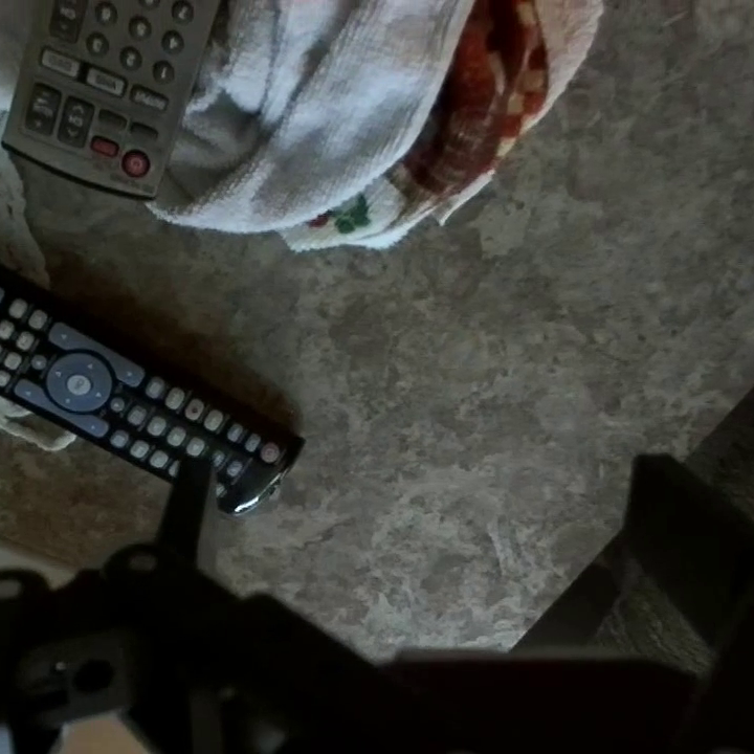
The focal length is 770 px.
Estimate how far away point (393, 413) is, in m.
0.357
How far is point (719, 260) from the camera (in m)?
0.327
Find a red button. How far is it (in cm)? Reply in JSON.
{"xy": [135, 163], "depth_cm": 23.1}
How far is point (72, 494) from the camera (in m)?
0.373
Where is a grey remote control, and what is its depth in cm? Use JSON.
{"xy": [112, 61], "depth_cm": 22.3}
